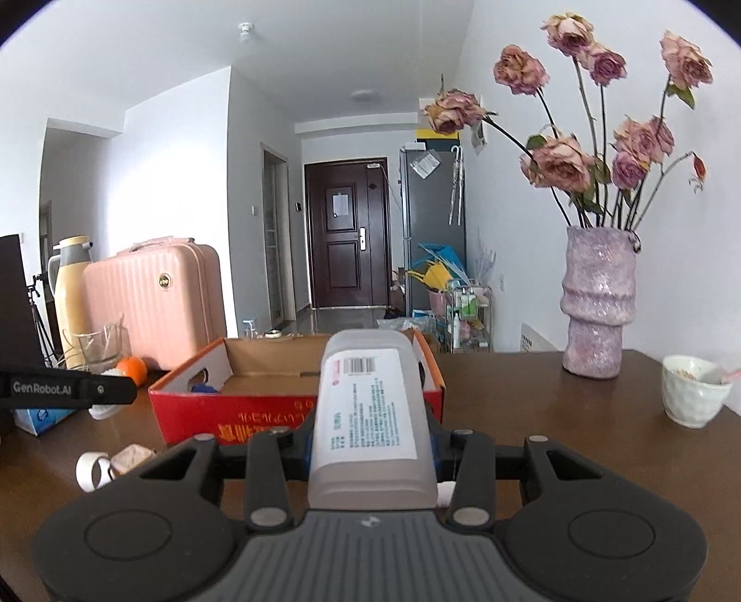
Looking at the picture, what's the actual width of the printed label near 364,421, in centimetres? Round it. 3 centimetres
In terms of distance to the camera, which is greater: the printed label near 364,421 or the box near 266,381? The box
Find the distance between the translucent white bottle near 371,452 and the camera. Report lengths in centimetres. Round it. 9 centimetres
